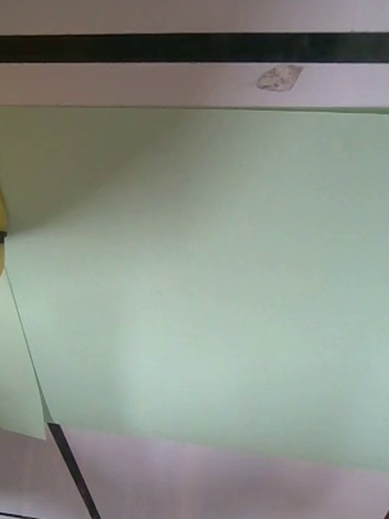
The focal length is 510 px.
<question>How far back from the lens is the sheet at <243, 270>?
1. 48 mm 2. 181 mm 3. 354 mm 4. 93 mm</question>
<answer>4</answer>
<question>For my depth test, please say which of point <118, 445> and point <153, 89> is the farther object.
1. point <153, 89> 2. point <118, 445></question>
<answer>2</answer>
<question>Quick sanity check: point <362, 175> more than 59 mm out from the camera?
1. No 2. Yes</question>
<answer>2</answer>
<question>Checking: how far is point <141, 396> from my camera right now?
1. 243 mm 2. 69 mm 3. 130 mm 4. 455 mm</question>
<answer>3</answer>
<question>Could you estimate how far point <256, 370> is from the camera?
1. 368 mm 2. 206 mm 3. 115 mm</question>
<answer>3</answer>
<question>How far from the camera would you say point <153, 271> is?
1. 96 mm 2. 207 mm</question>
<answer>1</answer>
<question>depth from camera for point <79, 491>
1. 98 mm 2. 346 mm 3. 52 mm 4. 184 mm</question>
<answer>4</answer>
